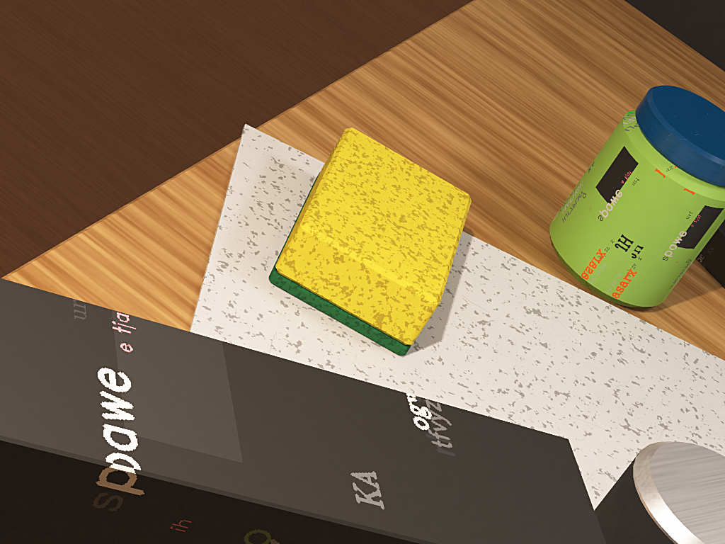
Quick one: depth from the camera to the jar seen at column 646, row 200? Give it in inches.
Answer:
Looks like 38 inches.
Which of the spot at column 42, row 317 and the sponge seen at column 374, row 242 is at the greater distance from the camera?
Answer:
The sponge seen at column 374, row 242.
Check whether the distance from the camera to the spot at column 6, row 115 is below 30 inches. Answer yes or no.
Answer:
No
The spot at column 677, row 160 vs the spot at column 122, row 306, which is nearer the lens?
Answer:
The spot at column 122, row 306, by the look of it.
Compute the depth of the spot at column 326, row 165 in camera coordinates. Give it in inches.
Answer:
Approximately 36 inches.
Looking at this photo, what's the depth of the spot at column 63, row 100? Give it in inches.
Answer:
About 89 inches from the camera.
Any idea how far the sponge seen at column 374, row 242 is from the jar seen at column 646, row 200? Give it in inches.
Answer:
Around 7 inches, point to point.
